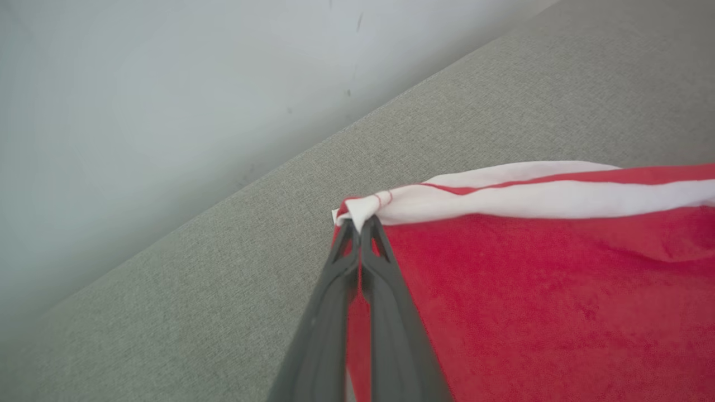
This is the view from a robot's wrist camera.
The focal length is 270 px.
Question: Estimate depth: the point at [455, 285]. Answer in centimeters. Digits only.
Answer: 17.3

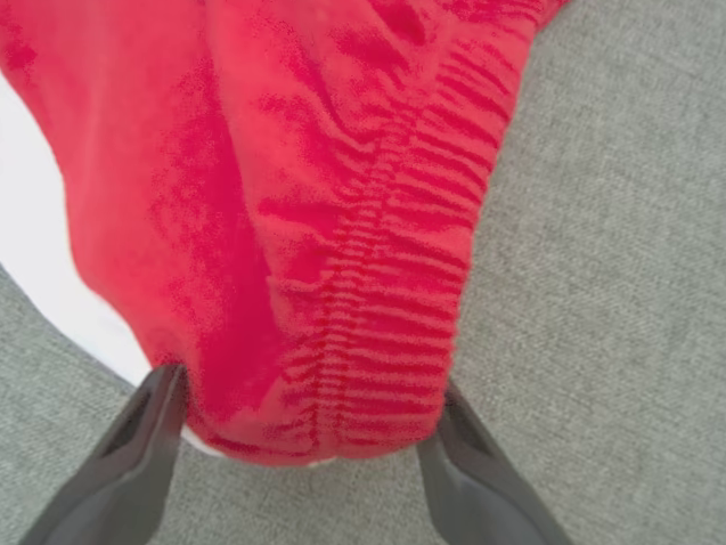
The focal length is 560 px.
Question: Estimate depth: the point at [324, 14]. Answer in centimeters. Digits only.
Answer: 8.3

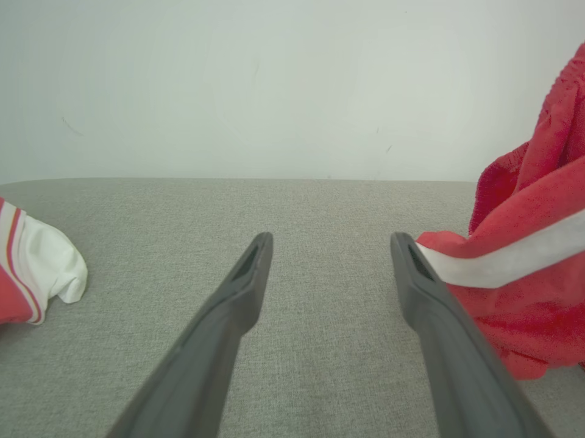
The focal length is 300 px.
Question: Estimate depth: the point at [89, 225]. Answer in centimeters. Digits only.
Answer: 31.0

